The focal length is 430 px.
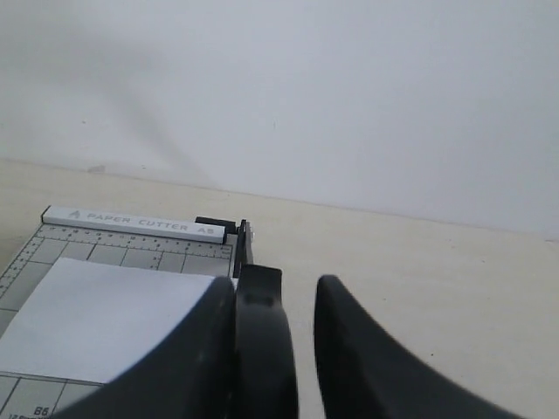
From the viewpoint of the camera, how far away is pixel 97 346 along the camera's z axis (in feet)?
0.967

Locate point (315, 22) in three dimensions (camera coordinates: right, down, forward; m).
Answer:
(0.039, -0.176, 0.453)

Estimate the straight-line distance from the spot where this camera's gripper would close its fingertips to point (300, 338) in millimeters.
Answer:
272

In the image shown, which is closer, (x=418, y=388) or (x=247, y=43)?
(x=418, y=388)

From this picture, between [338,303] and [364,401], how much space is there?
3.3 cm

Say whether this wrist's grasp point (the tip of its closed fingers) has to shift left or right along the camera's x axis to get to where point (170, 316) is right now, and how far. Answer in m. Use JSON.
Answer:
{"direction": "left", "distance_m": 0.080}

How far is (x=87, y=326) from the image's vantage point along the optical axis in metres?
0.309

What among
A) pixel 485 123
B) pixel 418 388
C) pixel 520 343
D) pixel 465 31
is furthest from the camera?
pixel 485 123

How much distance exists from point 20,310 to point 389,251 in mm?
372

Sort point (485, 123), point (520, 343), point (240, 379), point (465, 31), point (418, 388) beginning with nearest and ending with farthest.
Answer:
point (418, 388), point (240, 379), point (520, 343), point (465, 31), point (485, 123)

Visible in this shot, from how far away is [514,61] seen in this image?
18.45 inches

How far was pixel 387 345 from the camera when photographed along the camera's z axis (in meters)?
0.082

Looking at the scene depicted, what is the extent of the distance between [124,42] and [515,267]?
0.518 metres

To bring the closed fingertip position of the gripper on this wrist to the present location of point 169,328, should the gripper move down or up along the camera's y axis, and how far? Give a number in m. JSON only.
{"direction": "down", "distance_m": 0.069}

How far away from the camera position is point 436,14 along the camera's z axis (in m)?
0.445

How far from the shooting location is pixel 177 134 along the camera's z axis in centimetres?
52.9

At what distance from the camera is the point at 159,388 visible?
67 millimetres

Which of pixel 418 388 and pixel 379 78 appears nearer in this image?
pixel 418 388

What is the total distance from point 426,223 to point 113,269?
40.0cm

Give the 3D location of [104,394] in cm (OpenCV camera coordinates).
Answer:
(-2.6, 3.1, 6.5)

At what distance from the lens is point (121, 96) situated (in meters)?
0.504

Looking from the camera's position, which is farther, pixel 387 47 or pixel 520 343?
pixel 387 47

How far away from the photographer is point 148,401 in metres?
0.063

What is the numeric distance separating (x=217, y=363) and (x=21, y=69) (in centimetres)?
51.9

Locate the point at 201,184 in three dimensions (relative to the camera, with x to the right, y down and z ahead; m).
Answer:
(-0.102, -0.008, 0.567)

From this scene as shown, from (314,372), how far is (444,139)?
0.319 meters

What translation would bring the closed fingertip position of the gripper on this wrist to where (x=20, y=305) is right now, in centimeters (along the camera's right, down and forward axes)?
(-18.6, 5.2, 19.5)
